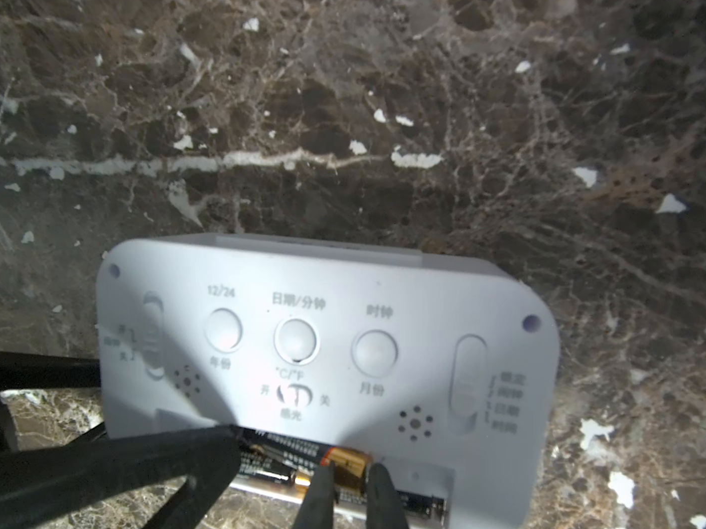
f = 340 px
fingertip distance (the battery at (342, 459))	0.6 centimeters.
